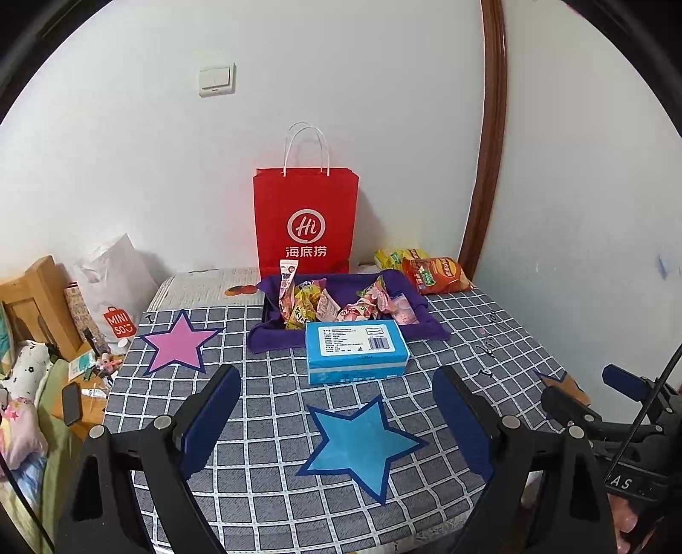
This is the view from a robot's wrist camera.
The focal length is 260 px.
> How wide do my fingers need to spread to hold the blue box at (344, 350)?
The span of the blue box at (344, 350) from edge to edge is 9.8 cm.
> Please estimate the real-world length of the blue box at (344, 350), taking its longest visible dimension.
The maximum extent of the blue box at (344, 350) is roughly 15.4 cm.
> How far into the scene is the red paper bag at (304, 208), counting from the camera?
The distance from the camera to the red paper bag at (304, 208) is 54.1 cm.
